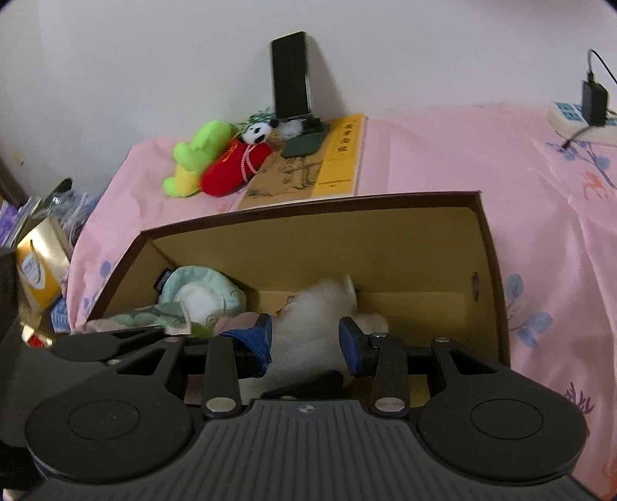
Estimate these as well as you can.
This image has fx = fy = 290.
> How far away from the viewer does pixel (132,443) sit?
A: 0.040 m
B: 0.134 m
C: 0.022 m
D: 0.073 m
A: 0.040 m
> How far into the scene is pixel (147,56), counting from the camera?
A: 0.673 m
B: 0.453 m
B: 0.453 m
> Work out how far pixel (502,195) is from the camera's viewpoint.
A: 0.268 m
B: 0.579 m
A: 0.268 m
> From where the camera stands, is pixel (258,139) or pixel (430,355) closer?
A: pixel (430,355)
B: pixel (258,139)
A: pixel (430,355)
> the depth at pixel (238,49)?
A: 0.629 m
B: 0.298 m
C: 0.205 m
D: 0.433 m
D: 0.433 m
> how far away is pixel (430,355) from pixel (132,443)
A: 0.091 m
B: 0.181 m
C: 0.046 m
A: 0.091 m
> Give me the range from the camera to pixel (331,104).
A: 1.365 m
B: 0.298 m
C: 0.495 m
D: 0.822 m
C: 0.495 m
> Next, the distance between pixel (238,49) and pixel (331,104).
A: 0.213 m
B: 0.307 m
A: 0.213 m
